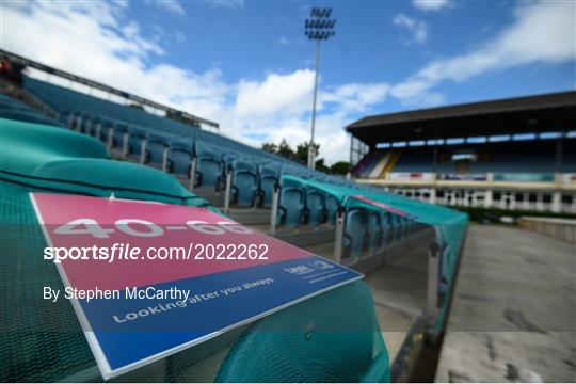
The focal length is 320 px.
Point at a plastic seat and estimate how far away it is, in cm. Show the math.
Position in the image: (354, 233)
Opposite edges: (352, 257), (357, 208)
Apparent size = sqrt((357 - 352)^2 + (257 - 208)^2) = 49 px
Physical size ≈ 45.0 cm
Depth = focal length * physical size / apparent size = 320 * 45.0 / 49 = 293.9 cm
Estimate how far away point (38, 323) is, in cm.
85.4
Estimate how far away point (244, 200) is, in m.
3.824
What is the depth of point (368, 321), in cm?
116.3
